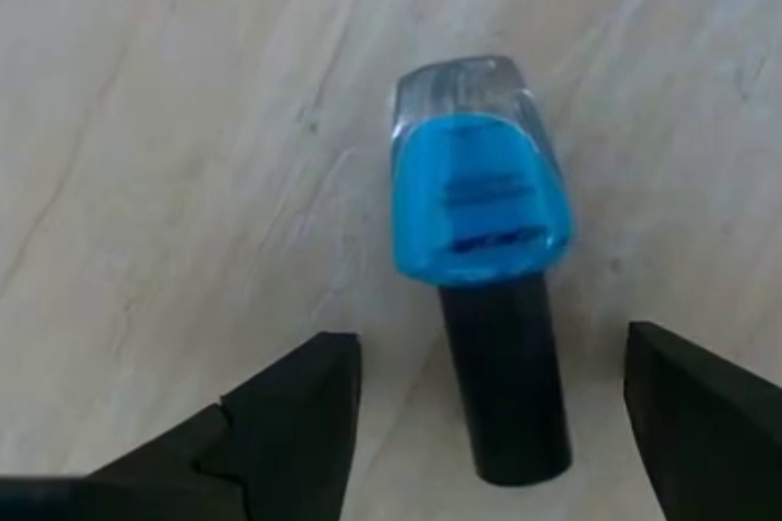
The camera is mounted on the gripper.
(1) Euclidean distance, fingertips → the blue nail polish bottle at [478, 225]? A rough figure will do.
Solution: Approximately 3 cm.
